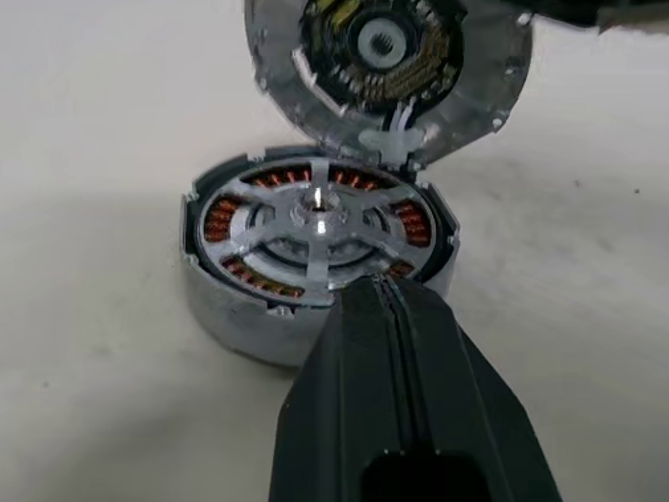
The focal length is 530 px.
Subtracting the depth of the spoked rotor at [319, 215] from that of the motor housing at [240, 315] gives -25 mm.
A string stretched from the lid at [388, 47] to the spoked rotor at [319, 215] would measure 52 mm.
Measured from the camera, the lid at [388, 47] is 145 mm away.
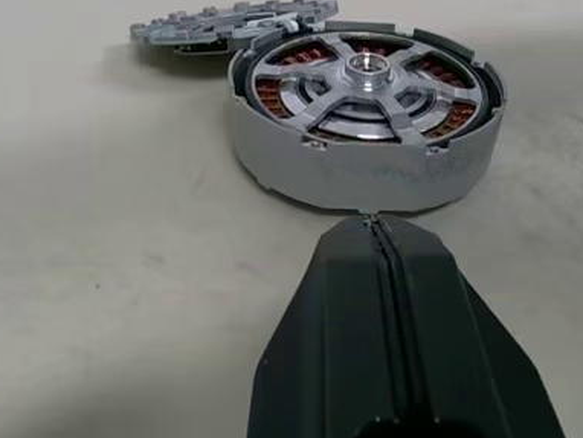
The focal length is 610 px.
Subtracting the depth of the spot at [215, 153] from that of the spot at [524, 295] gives -47 mm.
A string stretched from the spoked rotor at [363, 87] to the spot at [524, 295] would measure 81 mm.
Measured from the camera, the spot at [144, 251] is 172 mm away.
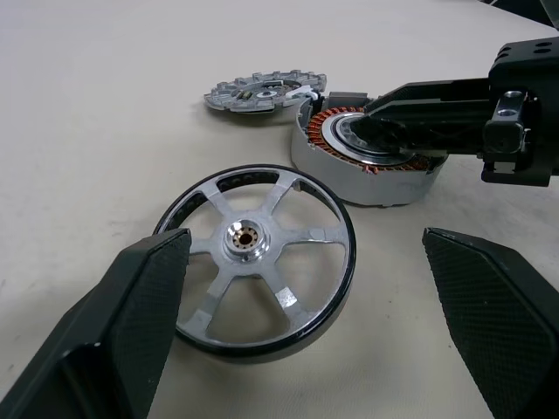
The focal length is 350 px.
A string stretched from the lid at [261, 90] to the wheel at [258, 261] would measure 172 mm.
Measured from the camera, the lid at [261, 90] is 260 mm away.
